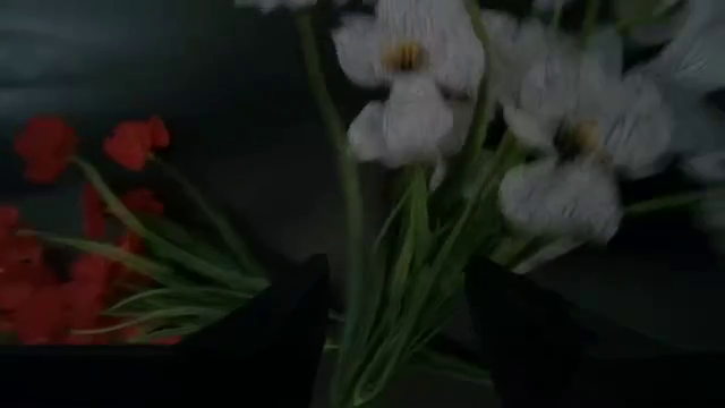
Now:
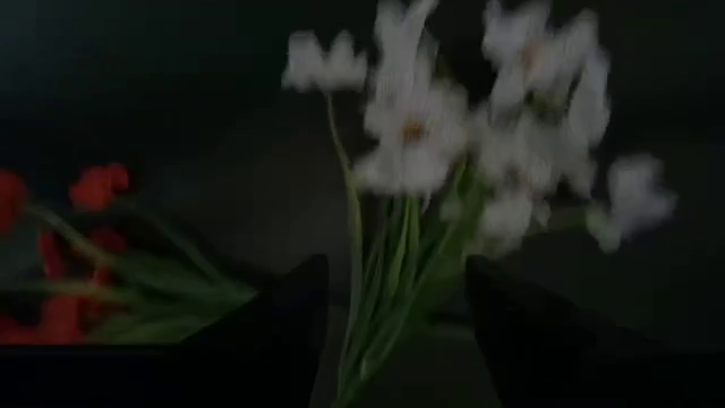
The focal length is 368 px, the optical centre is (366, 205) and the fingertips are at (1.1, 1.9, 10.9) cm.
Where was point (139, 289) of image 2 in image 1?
[169, 263]
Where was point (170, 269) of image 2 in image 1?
[199, 246]
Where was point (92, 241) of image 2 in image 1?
[125, 204]
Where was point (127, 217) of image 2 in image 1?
[166, 180]
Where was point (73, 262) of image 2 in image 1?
[111, 220]
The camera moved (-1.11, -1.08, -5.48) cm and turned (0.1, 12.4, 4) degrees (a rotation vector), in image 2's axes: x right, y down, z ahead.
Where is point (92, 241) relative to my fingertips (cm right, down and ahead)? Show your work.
Match in image 1: (125, 204)
Lens distortion: small
Without the rotation = (125, 204) rotated by (-0.1, -12.4, -4) degrees = (-9, 228)
Parallax in x = -9 − 92 = -101 px
Pixels from centre = -9 − 366 = -375 px
Depth = (focal length × move right − pixels from centre × move ahead) / parallax = (368 × (-1.11) − (-375) × (-5.48)) / (-101) = (-408.48 − 2055) / (-101) = -2463.48 / (-101) = 24.4 cm
Right of the camera ≈ -18.4 cm
Down from the camera ≈ 2.4 cm
From the fingertips = (right, down, depth) − fingertips = (-18.4, 2.4, 24.4) − (1.1, 1.9, 10.9) = (-19.5, 0.5, 13.5) cm
Between the fingers? no
